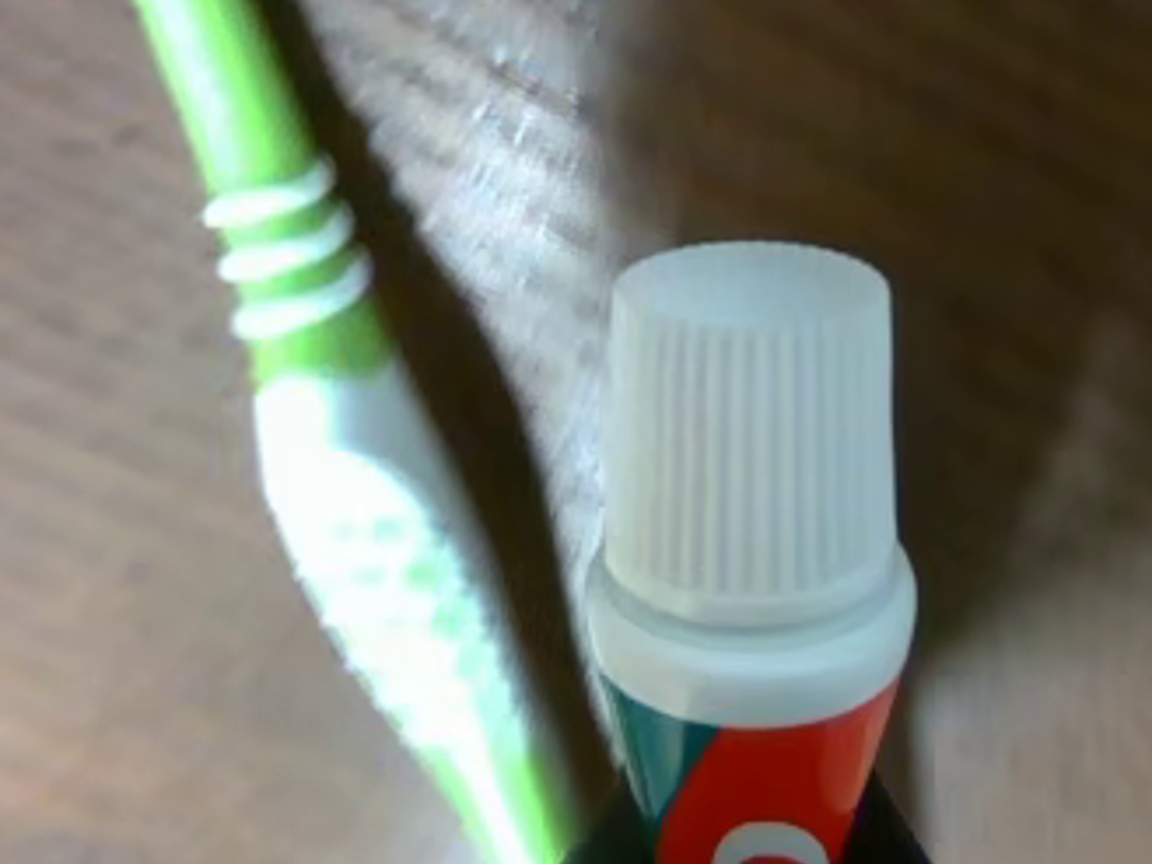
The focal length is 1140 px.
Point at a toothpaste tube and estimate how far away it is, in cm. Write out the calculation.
Position in the image: (754, 578)
Edge pixels: (593, 641), (908, 641)
Apparent span = 908 - 593 = 315 px
True span ~ 1.9 cm
Depth = focal length * true span / apparent span = 1140 * 1.9 / 315 = 6.9 cm
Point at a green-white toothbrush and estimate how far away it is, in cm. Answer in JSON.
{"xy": [355, 477], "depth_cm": 8.4}
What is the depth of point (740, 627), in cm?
6.6
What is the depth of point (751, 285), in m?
0.068
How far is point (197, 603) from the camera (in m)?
0.107
